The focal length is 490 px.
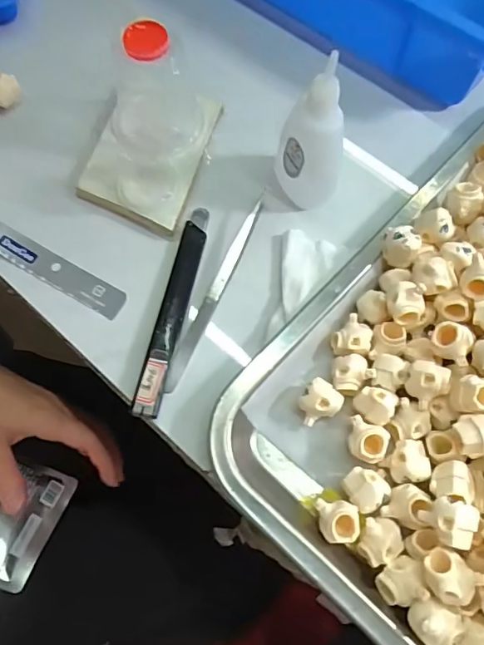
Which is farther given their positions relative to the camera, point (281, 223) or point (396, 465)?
point (281, 223)

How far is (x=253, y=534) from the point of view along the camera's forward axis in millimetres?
268

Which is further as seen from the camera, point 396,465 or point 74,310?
point 74,310

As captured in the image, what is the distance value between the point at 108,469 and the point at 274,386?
17.5cm

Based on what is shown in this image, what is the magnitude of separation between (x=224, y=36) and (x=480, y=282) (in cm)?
25.8

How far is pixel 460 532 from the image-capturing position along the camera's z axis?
0.22 meters

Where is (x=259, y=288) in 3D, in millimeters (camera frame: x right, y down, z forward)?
(10, -21, 302)

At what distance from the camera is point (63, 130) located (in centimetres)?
33.0

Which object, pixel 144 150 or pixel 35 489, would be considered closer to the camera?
pixel 144 150

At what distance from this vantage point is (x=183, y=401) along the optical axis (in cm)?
27.2

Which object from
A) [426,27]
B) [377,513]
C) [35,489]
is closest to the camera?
[377,513]

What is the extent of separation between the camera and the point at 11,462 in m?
0.34

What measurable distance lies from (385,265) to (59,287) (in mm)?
193

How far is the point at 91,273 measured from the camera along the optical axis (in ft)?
0.97

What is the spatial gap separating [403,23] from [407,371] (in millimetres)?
226

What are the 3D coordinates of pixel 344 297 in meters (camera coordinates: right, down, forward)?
(0.058, -0.014, 0.280)

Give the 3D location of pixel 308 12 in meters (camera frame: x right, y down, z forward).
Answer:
(0.048, -0.227, 0.362)

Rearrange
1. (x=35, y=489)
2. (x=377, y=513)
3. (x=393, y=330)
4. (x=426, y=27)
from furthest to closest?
(x=35, y=489), (x=426, y=27), (x=393, y=330), (x=377, y=513)

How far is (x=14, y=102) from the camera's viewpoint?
332mm

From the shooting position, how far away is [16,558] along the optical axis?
0.39 m

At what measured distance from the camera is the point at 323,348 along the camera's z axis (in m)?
0.28

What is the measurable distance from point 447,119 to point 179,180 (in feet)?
0.65

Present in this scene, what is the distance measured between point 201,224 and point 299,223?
0.06m
